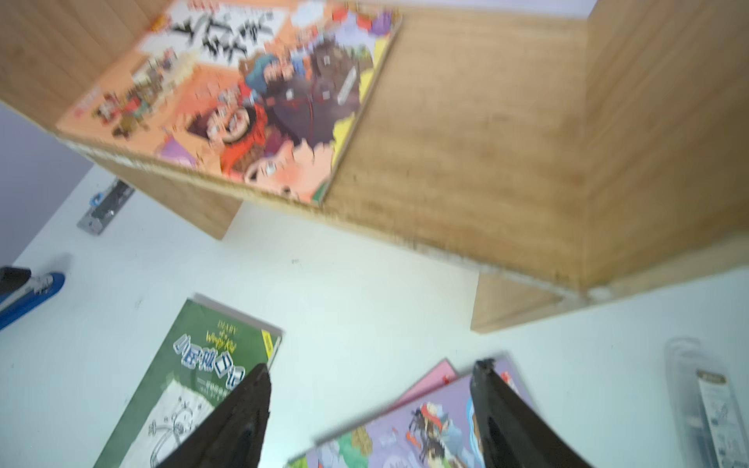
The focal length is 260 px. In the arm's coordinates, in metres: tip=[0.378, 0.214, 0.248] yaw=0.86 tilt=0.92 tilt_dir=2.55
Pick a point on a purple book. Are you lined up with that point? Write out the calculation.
Purple book: at (425, 434)
Going straight down, the gripper lands at: (399, 369)
Offset right in the image ≈ 0.026 m
Offset up in the image ≈ -0.056 m
Image right, in the arm's axes = (cos(yaw), sin(yaw)) = (cos(0.86), sin(0.86)) = (0.652, 0.758)
Image up, in the arm's axes = (-sin(yaw), cos(yaw)) = (-0.758, 0.652)
Move = offset right × image right + offset up × image up = 0.026 × (0.652, 0.758) + (-0.056) × (-0.758, 0.652) = (0.059, -0.017) m
New position = tip + move = (0.378, 0.214) + (0.059, -0.017) = (0.437, 0.197) m
Distance to move = √(0.059² + (-0.017)²) = 0.061 m
Lined up (within 0.02 m)? 0.061 ≥ 0.02, so no
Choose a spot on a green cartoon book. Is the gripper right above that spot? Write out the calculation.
Green cartoon book: at (212, 348)
Going straight down, the gripper lands at: (399, 369)
Offset right in the image ≈ -0.232 m
Offset up in the image ≈ 0.020 m
Image right, in the arm's axes = (cos(yaw), sin(yaw)) = (cos(0.86), sin(0.86)) = (0.652, 0.758)
Image up, in the arm's axes = (-sin(yaw), cos(yaw)) = (-0.758, 0.652)
Move = offset right × image right + offset up × image up = -0.232 × (0.652, 0.758) + 0.020 × (-0.758, 0.652) = (-0.166, -0.163) m
New position = tip + move = (0.378, 0.214) + (-0.166, -0.163) = (0.212, 0.051) m
Distance to move = √((-0.166)² + (-0.163)²) = 0.233 m
Lined up (within 0.02 m)? 0.233 ≥ 0.02, so no
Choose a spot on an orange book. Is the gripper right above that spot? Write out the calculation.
Orange book: at (240, 86)
Going straight down, the gripper lands at: (399, 369)
Offset right in the image ≈ -0.105 m
Offset up in the image ≈ 0.184 m
Image right, in the arm's axes = (cos(yaw), sin(yaw)) = (cos(0.86), sin(0.86)) = (0.652, 0.758)
Image up, in the arm's axes = (-sin(yaw), cos(yaw)) = (-0.758, 0.652)
Move = offset right × image right + offset up × image up = -0.105 × (0.652, 0.758) + 0.184 × (-0.758, 0.652) = (-0.208, 0.040) m
New position = tip + move = (0.378, 0.214) + (-0.208, 0.040) = (0.170, 0.254) m
Distance to move = √((-0.208)² + 0.040²) = 0.212 m
Lined up (within 0.02 m)? 0.212 ≥ 0.02, so no
